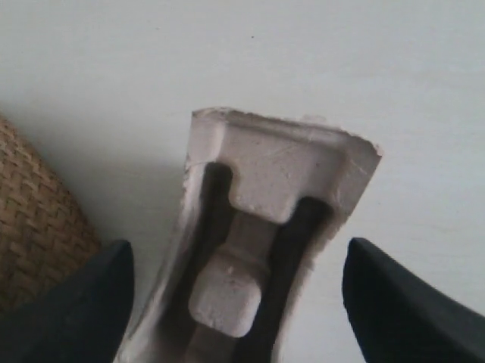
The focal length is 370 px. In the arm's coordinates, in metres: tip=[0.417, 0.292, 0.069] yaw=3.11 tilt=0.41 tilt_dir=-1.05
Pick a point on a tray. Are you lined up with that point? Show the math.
Tray: pixel (264, 228)
Where the gripper would land: (253, 247)
Error right in the image ~ 0.005 m
Error up in the image ~ 0.008 m
Image right, in the arm's axes = (cos(yaw), sin(yaw)) = (cos(3.11), sin(3.11)) = (-1.000, 0.032)
Image up, in the arm's axes = (-sin(yaw), cos(yaw)) = (-0.032, -1.000)
Move = error right * image right + error up * image up = 0.005 * (-1.000, 0.032) + 0.008 * (-0.032, -1.000) = (-0.005, -0.008) m
Goal = tip + move = (0.417, 0.292) + (-0.005, -0.008) = (0.412, 0.284) m
Length of the move = sqrt((-0.005)**2 + (-0.008)**2) = 0.009 m
Lined up (within 0.02 m)? 0.009 < 0.02, so yes
